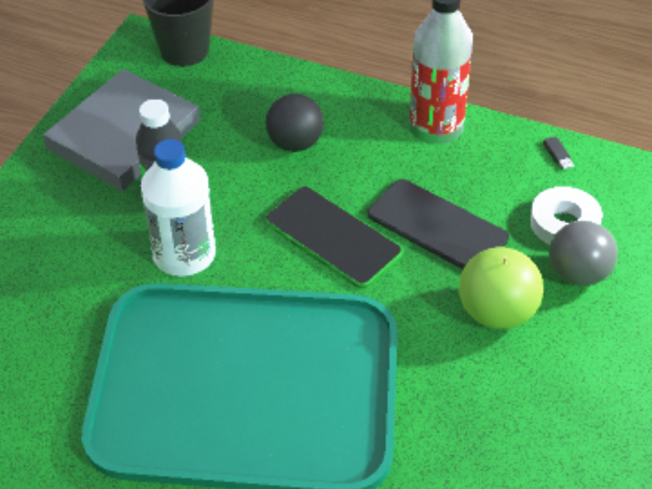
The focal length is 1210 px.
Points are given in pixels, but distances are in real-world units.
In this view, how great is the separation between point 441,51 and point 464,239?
203mm

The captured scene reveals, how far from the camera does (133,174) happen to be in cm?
137.1

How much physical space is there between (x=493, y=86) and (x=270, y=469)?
4.935ft

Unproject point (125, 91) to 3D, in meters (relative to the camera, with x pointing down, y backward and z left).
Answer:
(-0.184, -1.444, 0.240)

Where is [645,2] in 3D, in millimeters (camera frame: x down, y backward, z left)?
(-517, -2653, -679)

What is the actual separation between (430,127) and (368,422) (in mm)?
388

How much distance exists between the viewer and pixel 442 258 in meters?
1.299

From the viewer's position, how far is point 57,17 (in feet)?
8.712

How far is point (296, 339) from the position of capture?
1.230 meters

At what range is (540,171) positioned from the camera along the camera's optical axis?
1.385 meters

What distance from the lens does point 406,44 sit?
8.451 ft

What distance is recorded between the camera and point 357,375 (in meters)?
1.202

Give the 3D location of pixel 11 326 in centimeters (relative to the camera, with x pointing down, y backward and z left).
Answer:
(8.6, -124.4, 32.6)

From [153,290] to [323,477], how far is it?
276 millimetres

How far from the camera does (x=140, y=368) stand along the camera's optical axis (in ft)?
3.959

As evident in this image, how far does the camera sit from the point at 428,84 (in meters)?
1.351

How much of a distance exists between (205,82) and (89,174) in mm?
201
